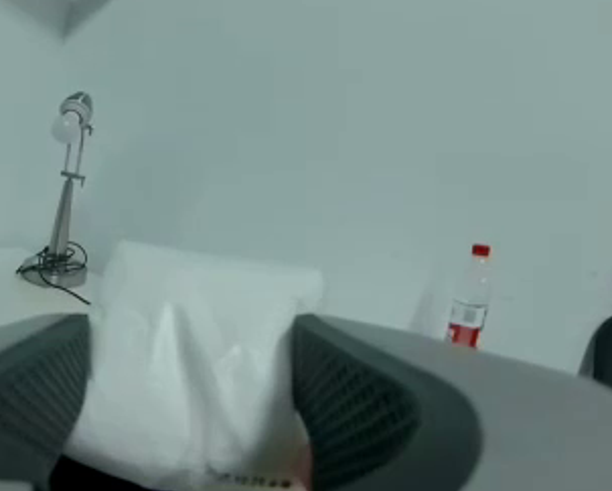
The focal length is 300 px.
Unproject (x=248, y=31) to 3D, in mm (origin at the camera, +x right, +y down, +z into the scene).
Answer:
(-107, -519, 630)

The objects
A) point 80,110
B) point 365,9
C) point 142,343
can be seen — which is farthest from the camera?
point 365,9

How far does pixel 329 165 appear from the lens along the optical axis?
2.194 feet

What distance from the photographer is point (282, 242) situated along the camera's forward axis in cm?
68.6

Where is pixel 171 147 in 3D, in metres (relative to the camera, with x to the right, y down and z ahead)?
(-0.314, -0.231, 0.657)

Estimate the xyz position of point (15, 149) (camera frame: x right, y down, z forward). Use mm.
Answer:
(-793, -234, 559)

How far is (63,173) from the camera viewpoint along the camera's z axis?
49.8cm

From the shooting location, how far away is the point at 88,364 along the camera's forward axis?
97 millimetres

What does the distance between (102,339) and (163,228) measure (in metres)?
0.64

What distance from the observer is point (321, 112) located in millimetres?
656

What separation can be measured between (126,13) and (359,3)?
666 mm

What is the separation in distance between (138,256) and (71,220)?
79.2 cm

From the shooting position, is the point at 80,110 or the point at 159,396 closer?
the point at 159,396

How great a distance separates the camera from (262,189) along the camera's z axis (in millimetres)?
671

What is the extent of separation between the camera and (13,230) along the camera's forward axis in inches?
24.34

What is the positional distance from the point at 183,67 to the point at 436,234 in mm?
708

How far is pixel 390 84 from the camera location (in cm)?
65.3

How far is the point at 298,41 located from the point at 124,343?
74.2 cm

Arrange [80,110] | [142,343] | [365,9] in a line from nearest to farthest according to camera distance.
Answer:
[142,343]
[80,110]
[365,9]

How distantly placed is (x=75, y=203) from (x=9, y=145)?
271 mm

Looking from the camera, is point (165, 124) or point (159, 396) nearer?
point (159, 396)

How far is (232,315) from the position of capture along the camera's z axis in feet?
0.37
